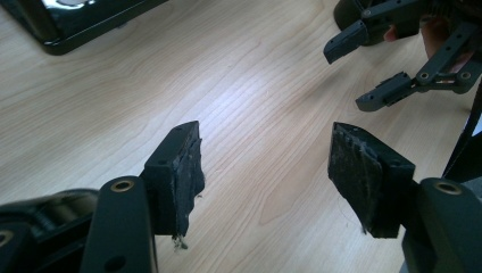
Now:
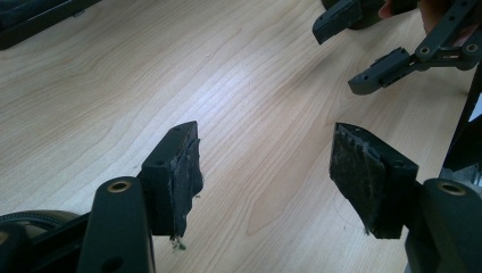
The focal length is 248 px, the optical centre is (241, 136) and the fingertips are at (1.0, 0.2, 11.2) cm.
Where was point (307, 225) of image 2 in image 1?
[313, 220]
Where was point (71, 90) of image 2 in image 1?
[114, 91]
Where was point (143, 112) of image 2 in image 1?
[174, 112]
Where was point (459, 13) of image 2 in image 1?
[455, 44]
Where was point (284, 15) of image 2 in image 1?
[300, 31]
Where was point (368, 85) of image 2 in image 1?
[374, 104]
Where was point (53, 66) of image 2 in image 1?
[101, 70]
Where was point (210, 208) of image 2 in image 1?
[228, 199]
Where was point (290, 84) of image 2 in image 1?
[303, 94]
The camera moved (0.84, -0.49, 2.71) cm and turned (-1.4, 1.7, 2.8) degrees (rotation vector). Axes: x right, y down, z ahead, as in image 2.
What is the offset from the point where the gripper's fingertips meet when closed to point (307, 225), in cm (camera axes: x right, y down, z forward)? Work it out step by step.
Same point in image 1: (313, 220)
Lens distortion: small
Without the rotation = (313, 220) rotated by (1.4, -1.7, -2.8) degrees = (308, 209)
Disparity in y = 209 - 225 = -16 px
Pixels from centre = 209 - 136 = 73 px
Depth = (focal length * move down - pixels from centre * move ahead) / disparity = (248 * (-0.49) - 73 * 2.71) / (-16) = (-121.52 - 197.83) / (-16) = -319.35 / (-16) = 20.0 cm
Right of the camera = (x - centre x) * depth / focal length = (307 - 241) * 20.0 / 248 = 5.3 cm
Down from the camera = (y - centre y) * depth / focal length = (225 - 136) * 20.0 / 248 = 7.2 cm
From the fingertips = (right, down, depth) - fingertips = (5.3, 7.2, 20.0) - (1.0, 0.2, 11.2) = (4.3, 7.0, 8.8) cm
If I closed now, would that point be between the fingertips? no
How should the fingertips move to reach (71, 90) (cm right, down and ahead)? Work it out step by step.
Same point in image 1: (114, 91)
Lens distortion: small
Without the rotation = (114, 91) rotated by (1.4, -1.7, -2.8) degrees = (102, 91)
Disparity in x = 102 - 71 = 31 px
Pixels from centre = 102 - 241 = -139 px
Depth = (focal length * move right - pixels from centre * move ahead) / disparity = (248 * 0.84 - (-139) * 2.71) / 31 = (208.32 - (-376.69)) / 31 = 585.01 / 31 = 18.9 cm
Right of the camera: about -13.1 cm
Down from the camera: about -3.6 cm
From the fingertips = (right, down, depth) - fingertips = (-13.1, -3.6, 18.9) - (1.0, 0.2, 11.2) = (-14.1, -3.8, 7.7) cm
If I closed now, would that point be between the fingertips? no
